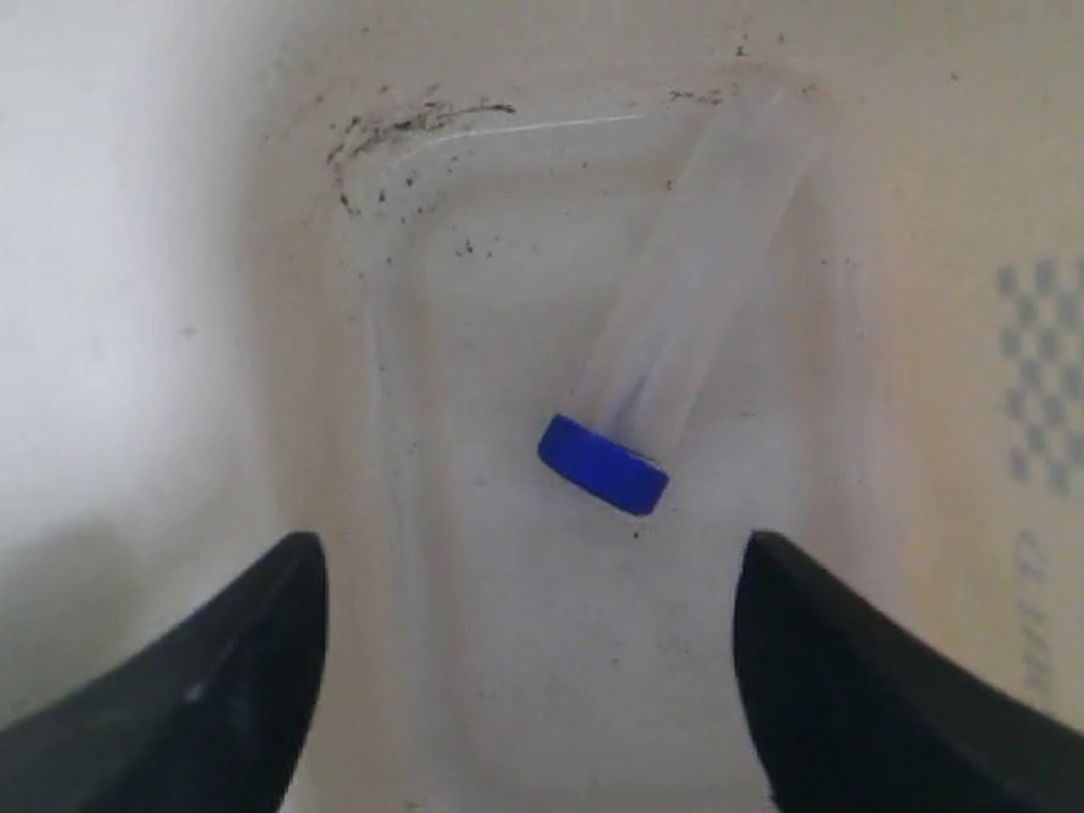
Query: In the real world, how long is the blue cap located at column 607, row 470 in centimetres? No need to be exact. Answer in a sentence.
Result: It measures roughly 3 centimetres.
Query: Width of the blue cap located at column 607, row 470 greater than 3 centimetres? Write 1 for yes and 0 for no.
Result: 0
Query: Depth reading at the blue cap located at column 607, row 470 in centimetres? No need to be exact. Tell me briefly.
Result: Estimated at 20 centimetres.
